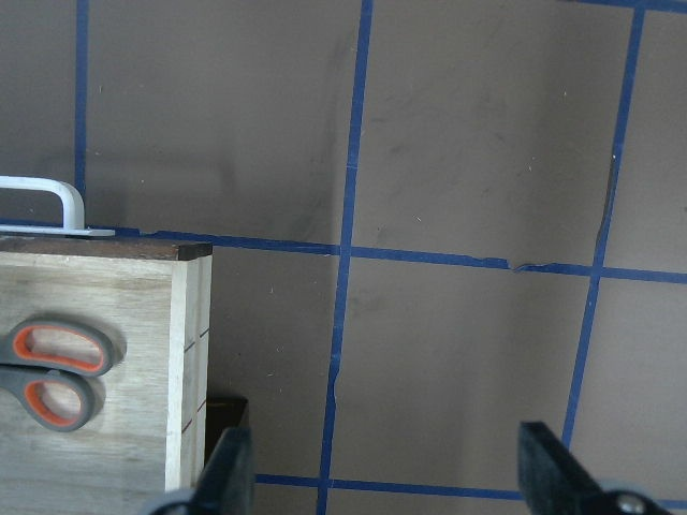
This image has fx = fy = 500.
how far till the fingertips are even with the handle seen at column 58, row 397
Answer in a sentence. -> The approach depth from the fingertips to the handle seen at column 58, row 397 is about 187 mm.
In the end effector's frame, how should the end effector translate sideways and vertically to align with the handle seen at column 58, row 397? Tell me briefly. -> Shift 219 mm left and 61 mm down.
